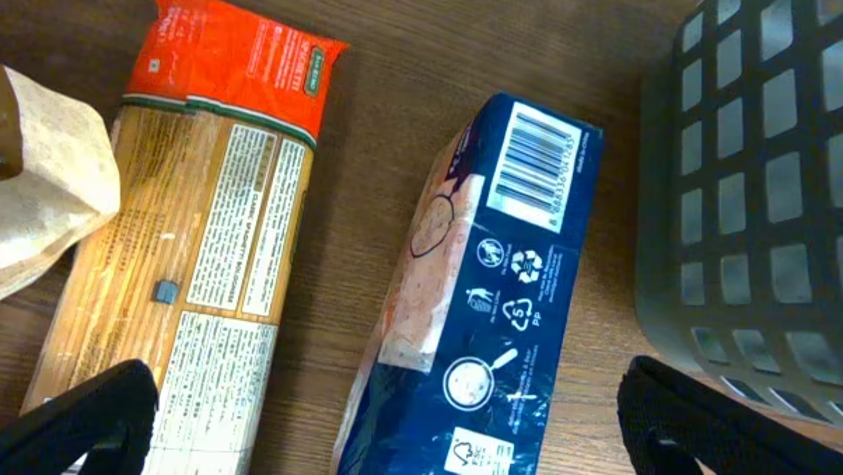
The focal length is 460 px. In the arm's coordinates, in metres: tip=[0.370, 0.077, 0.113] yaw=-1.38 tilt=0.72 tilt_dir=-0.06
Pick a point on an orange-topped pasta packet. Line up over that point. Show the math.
Orange-topped pasta packet: pixel (209, 210)
Where the gripper would land: (340, 356)
Gap right in the picture ≈ -0.058 m
Gap up in the picture ≈ 0.057 m
Picture right, in the arm's axes = (cos(yaw), sin(yaw)) = (cos(-1.38), sin(-1.38)) = (0.190, -0.982)
Picture up, in the arm's axes = (-sin(yaw), cos(yaw)) = (0.982, 0.190)
Move = gap right * picture right + gap up * picture up = -0.058 * (0.190, -0.982) + 0.057 * (0.982, 0.190) = (0.045, 0.068) m
New position = tip + move = (0.370, 0.077) + (0.045, 0.068) = (0.415, 0.145) m
Length of the move = sqrt(0.045^2 + 0.068^2) = 0.082 m
Lined up to begin with (within 0.02 m)? 0.082 >= 0.02, so no
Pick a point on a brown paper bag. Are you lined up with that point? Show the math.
Brown paper bag: pixel (13, 181)
Where the gripper would land: (340, 356)
Gap right in the picture ≈ -0.131 m
Gap up in the picture ≈ 0.065 m
Picture right, in the arm's axes = (cos(yaw), sin(yaw)) = (cos(-1.38), sin(-1.38)) = (0.190, -0.982)
Picture up, in the arm's axes = (-sin(yaw), cos(yaw)) = (0.982, 0.190)
Move = gap right * picture right + gap up * picture up = -0.131 * (0.190, -0.982) + 0.065 * (0.982, 0.190) = (0.039, 0.141) m
New position = tip + move = (0.370, 0.077) + (0.039, 0.141) = (0.409, 0.218) m
Length of the move = sqrt(0.039^2 + 0.141^2) = 0.146 m
Lined up (within 0.02 m)? 0.146 >= 0.02, so no
